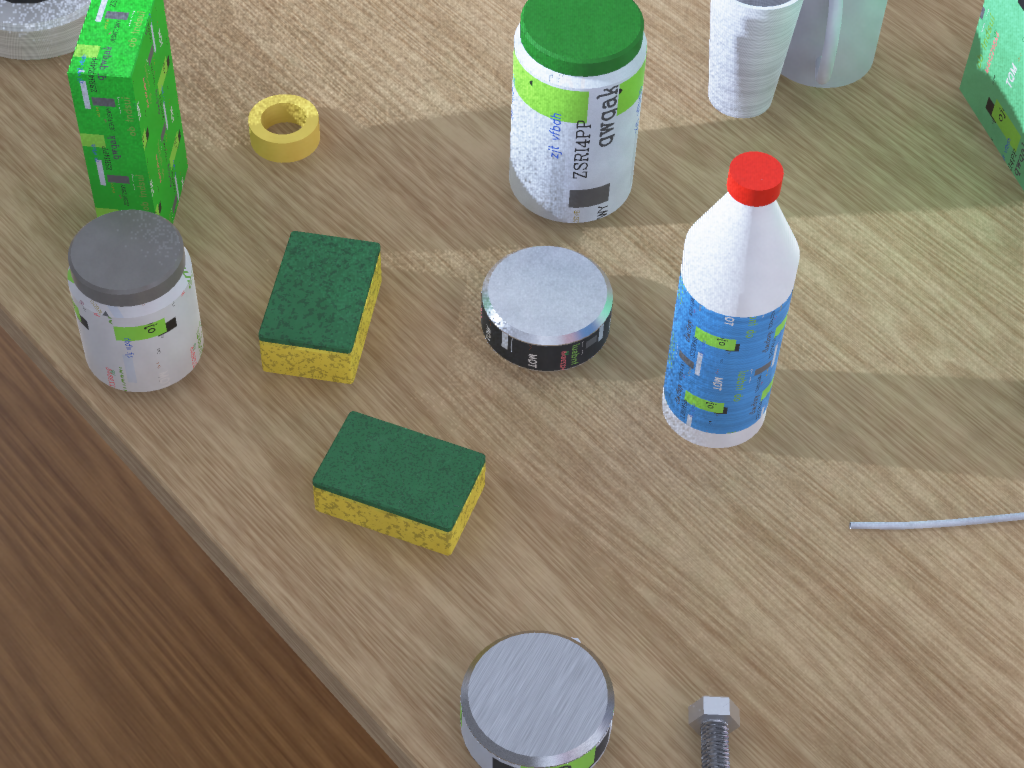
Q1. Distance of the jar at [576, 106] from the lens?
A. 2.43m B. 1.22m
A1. B.

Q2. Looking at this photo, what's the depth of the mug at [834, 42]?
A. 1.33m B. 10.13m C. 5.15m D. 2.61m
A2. A.

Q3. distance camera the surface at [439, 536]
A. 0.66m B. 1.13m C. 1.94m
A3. B.

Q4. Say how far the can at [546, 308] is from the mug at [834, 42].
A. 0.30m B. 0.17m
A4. A.

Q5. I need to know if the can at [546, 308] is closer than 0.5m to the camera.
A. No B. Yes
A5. A.

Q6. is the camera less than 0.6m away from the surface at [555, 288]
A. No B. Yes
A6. A.

